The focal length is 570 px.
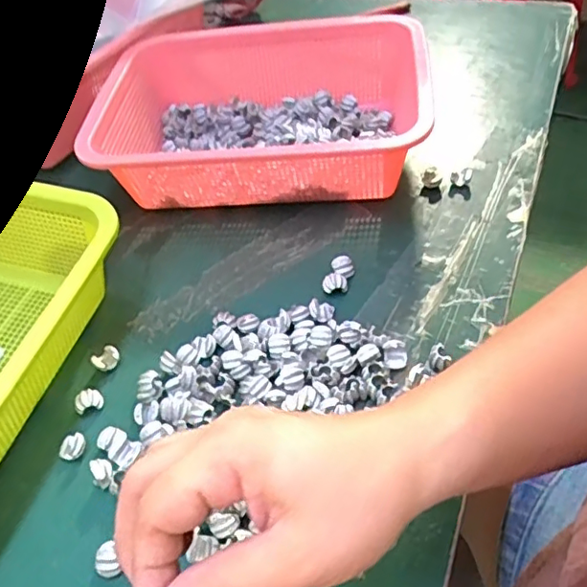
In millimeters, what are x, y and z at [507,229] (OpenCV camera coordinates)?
(158, -48, 424)

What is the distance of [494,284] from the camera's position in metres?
0.392

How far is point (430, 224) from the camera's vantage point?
436 mm

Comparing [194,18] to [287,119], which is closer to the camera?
[287,119]

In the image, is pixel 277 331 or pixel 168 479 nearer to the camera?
pixel 168 479

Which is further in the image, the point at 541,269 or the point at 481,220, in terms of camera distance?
the point at 541,269

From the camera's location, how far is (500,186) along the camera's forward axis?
456mm

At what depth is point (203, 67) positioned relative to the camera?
0.540 m

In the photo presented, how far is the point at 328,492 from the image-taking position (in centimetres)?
19.0

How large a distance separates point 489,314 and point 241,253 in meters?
0.187

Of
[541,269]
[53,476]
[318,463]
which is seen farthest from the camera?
[541,269]

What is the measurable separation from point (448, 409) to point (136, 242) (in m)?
0.315

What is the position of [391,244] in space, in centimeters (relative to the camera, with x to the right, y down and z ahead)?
(7.4, -3.7, 43.2)

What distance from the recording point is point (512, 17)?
2.047ft

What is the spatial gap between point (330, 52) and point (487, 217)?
8.61 inches

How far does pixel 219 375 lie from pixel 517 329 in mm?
179

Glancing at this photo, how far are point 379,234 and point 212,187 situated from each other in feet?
0.478

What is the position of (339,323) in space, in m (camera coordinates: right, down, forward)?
(0.031, 0.020, 0.383)

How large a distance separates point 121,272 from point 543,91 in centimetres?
40.8

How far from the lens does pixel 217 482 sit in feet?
0.640

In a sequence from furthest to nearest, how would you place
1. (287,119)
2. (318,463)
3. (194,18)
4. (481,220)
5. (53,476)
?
(194,18), (287,119), (481,220), (53,476), (318,463)

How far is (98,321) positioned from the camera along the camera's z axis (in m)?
0.410

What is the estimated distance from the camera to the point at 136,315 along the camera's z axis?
0.415 meters
